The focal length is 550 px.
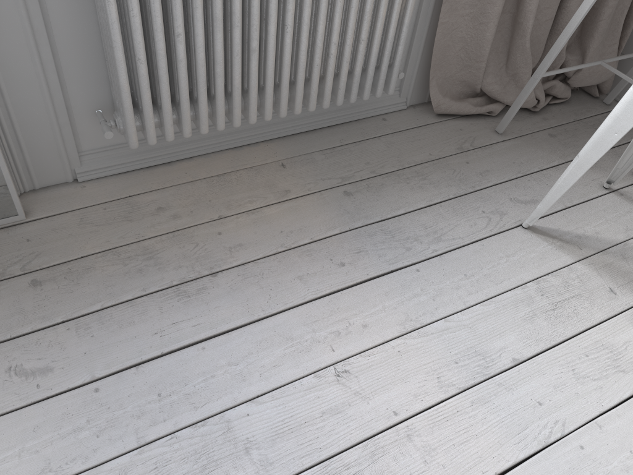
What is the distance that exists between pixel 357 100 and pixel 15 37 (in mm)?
1033

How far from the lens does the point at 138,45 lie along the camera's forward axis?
124 centimetres

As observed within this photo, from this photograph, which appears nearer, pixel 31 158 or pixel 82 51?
pixel 82 51

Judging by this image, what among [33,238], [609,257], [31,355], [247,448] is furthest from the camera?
[609,257]

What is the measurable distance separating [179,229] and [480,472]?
0.91 m

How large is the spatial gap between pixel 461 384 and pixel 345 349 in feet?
0.86

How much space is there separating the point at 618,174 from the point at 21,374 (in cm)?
171

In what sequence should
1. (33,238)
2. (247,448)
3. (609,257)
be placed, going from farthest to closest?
(609,257)
(33,238)
(247,448)

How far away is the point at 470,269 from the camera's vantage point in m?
1.44

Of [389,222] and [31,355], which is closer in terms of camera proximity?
[31,355]

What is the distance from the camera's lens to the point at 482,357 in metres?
1.25

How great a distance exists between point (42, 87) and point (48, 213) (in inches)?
12.7

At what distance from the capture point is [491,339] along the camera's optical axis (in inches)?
50.6

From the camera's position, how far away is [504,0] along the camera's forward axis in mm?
1663

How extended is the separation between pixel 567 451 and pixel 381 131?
1114 millimetres

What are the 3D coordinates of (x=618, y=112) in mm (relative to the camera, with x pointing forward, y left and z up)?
(1274, -702, 285)

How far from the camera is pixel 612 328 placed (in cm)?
135

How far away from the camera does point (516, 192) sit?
5.54 ft

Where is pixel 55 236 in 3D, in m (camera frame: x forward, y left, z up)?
(1.37, 0.65, 0.00)

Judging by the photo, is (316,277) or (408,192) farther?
(408,192)

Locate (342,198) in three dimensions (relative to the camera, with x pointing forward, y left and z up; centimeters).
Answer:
(158, -8, 11)

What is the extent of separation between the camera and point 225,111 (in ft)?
5.00

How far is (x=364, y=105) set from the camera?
1875mm
